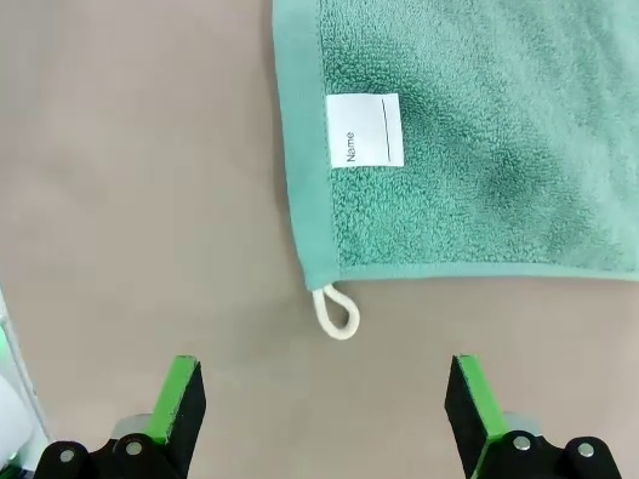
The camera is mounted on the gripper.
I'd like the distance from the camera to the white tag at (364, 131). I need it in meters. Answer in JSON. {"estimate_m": 0.180}
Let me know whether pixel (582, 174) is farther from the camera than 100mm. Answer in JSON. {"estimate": true}
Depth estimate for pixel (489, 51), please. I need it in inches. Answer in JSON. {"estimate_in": 6.6}
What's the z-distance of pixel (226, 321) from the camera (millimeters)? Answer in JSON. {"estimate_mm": 212}
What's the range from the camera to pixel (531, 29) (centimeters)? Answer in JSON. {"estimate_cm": 16.5}
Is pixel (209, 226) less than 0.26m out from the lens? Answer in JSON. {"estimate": true}
